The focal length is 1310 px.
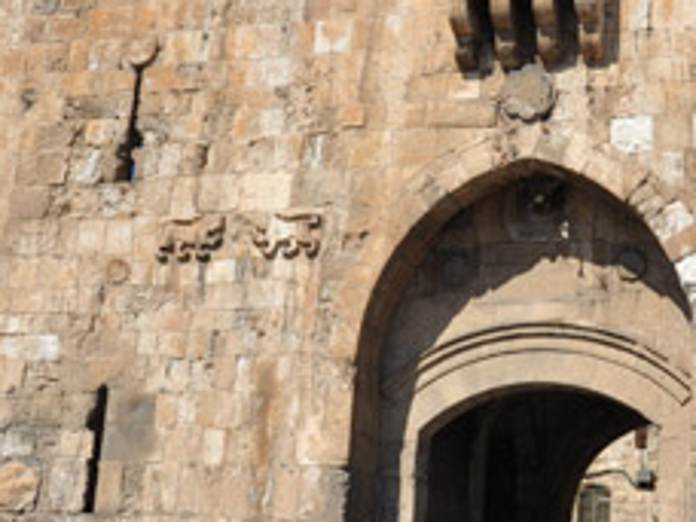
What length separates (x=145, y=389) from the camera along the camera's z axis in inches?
524

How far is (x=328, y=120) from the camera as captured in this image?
43.5 feet

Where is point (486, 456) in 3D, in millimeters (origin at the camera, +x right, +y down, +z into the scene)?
(1829, 2564, 17278)

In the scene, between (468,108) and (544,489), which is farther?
(544,489)

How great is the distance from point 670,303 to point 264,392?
395 cm

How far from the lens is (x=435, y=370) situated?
13015 millimetres

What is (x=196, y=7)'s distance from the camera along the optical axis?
14245 mm

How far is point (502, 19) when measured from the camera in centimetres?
1251

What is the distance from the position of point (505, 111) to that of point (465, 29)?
2.91ft

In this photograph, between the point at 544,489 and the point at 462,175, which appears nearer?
the point at 462,175

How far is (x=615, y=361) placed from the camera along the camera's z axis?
1233 centimetres

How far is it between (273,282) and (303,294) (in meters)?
0.35

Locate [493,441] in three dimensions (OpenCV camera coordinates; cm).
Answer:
(205, 254, 1854)

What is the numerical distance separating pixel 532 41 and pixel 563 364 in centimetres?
316

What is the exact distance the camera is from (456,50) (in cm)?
1290

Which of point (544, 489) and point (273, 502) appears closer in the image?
point (273, 502)

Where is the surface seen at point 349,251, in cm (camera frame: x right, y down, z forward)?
(3, -9, 1283)

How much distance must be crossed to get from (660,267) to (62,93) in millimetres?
6714

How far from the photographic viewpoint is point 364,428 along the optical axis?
12754 millimetres

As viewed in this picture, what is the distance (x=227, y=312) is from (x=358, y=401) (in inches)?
63.2

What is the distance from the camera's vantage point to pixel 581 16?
12201mm
